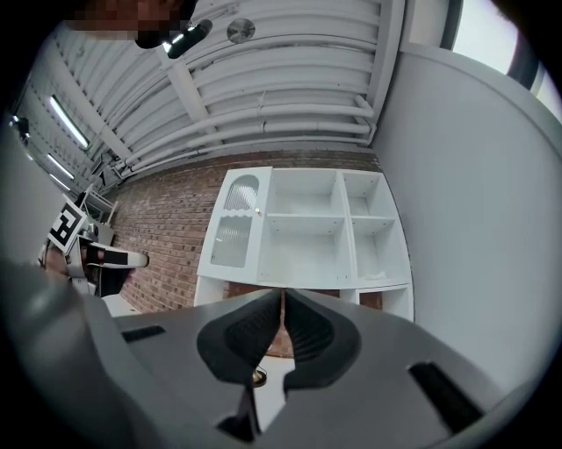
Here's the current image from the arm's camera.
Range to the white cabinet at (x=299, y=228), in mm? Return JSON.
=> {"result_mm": 764}
